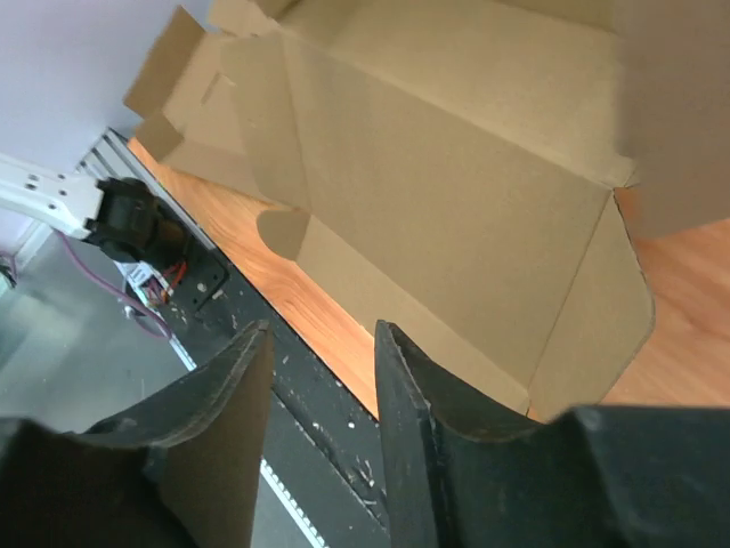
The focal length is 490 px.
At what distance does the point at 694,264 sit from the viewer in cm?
43.3

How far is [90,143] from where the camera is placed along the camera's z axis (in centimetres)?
78.4

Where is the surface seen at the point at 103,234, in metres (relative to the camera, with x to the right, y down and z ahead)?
(-0.290, -0.044, 0.517)

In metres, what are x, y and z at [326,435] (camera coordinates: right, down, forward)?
(-0.040, 0.166, 0.502)

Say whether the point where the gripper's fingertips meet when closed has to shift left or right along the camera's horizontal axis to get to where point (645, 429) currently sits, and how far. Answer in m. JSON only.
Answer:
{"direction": "right", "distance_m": 0.038}

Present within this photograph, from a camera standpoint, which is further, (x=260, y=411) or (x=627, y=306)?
(x=627, y=306)

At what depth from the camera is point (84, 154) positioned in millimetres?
794

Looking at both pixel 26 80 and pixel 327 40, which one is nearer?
pixel 327 40

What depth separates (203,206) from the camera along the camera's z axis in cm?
66.1

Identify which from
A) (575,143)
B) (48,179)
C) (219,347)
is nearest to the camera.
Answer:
(575,143)

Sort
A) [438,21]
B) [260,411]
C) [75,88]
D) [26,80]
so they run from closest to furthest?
[260,411], [438,21], [26,80], [75,88]

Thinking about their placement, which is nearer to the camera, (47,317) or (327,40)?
(327,40)

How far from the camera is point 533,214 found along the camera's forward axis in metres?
0.274

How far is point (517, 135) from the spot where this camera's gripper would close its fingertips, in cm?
16.9

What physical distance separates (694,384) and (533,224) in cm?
24.2

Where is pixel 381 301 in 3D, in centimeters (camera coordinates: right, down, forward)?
(1.4, 2.6, 46.1)

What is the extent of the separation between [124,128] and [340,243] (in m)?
0.544

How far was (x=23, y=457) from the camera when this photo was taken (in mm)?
32

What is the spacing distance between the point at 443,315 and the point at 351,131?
0.551ft

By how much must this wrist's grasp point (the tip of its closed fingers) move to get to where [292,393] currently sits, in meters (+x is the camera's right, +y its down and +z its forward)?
(-0.061, 0.113, 0.380)

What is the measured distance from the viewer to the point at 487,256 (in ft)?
1.069

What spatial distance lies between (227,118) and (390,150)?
43.8 cm

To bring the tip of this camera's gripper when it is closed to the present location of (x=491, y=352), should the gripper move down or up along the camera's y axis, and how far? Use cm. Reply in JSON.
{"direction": "down", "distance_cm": 4.4}

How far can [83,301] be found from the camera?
691 millimetres

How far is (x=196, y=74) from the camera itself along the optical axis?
74.3 centimetres

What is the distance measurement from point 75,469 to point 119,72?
0.864m

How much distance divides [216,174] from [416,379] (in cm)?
63.2
